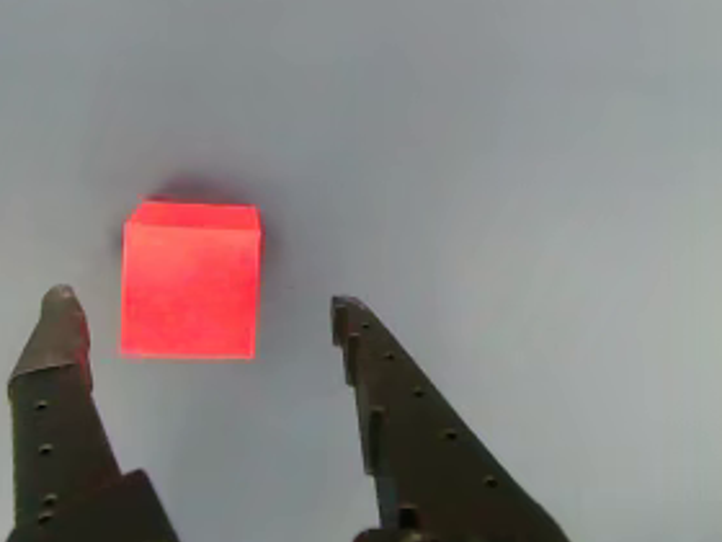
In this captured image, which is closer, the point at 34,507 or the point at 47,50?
the point at 34,507

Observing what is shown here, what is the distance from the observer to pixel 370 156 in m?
0.177

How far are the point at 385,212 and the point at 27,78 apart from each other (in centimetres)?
10.5

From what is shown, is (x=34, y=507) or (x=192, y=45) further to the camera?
(x=192, y=45)

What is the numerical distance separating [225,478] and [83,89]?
0.381 feet

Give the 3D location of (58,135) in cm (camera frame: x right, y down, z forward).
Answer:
(-8.2, -3.6, 16.0)

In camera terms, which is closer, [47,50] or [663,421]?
[47,50]

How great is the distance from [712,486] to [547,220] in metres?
0.097

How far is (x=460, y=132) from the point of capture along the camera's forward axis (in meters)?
0.180

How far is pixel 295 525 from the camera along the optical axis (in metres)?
0.197

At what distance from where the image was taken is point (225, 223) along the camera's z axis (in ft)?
0.497

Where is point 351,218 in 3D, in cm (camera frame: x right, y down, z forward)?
(-0.3, -1.5, 18.0)

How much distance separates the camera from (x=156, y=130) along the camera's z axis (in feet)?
0.538

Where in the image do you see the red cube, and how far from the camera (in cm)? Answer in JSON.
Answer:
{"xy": [192, 282], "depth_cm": 14.6}

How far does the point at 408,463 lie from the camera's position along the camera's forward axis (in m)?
0.102

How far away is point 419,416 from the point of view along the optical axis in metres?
0.111

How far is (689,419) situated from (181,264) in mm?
159

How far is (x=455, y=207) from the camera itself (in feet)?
0.607
